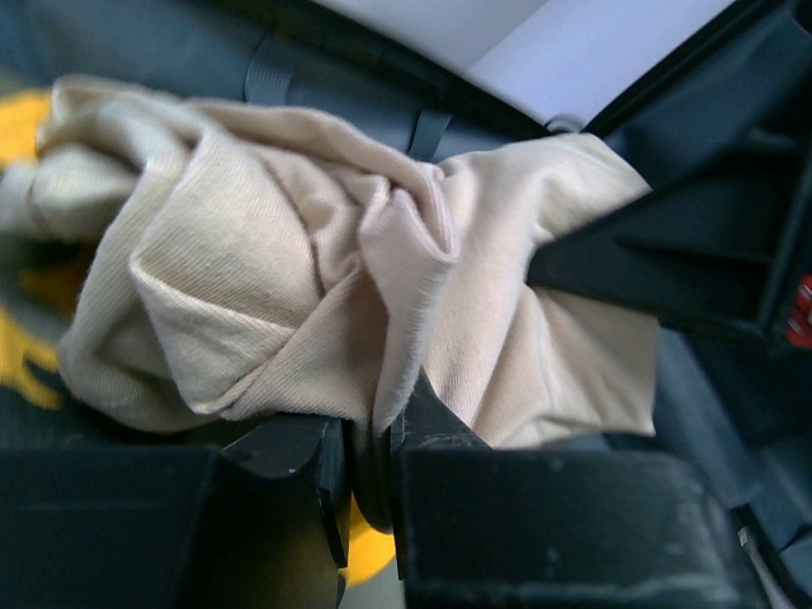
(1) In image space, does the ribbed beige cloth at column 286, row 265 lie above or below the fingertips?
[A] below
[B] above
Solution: B
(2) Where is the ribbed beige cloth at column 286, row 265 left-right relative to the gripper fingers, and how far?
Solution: left 0.7 in
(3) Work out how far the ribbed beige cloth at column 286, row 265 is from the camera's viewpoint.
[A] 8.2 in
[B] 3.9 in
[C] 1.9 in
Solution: B
